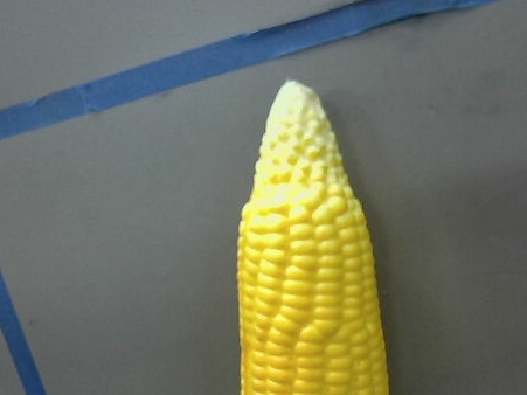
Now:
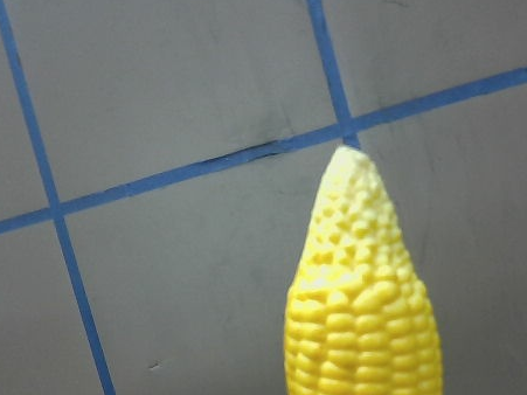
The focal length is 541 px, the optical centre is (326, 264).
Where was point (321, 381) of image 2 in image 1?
moved
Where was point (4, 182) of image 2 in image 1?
out of view
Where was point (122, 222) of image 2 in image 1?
[77, 168]
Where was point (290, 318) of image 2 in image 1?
moved
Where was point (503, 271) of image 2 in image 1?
out of view
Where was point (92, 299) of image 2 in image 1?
[28, 319]
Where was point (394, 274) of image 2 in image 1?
moved
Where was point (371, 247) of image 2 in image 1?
moved
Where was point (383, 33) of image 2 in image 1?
out of view
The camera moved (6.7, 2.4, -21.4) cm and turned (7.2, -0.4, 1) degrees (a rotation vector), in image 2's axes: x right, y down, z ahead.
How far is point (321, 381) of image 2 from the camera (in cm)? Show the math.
Same point in image 1: it moved, so can't triangulate
Estimated depth ≈ 13.2 cm
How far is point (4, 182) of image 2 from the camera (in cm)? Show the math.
Same point in image 1: out of view, so can't triangulate
Estimated depth ≈ 43.0 cm
